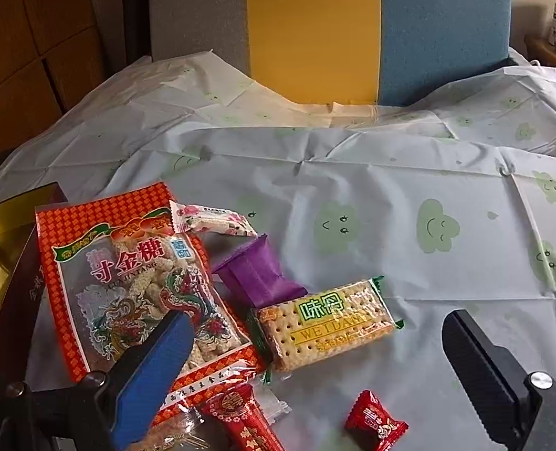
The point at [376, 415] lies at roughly 0.17m from the camera.
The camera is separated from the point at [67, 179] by 0.44m.
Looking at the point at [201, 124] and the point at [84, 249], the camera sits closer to the point at [84, 249].
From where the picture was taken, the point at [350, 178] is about 0.34m away.
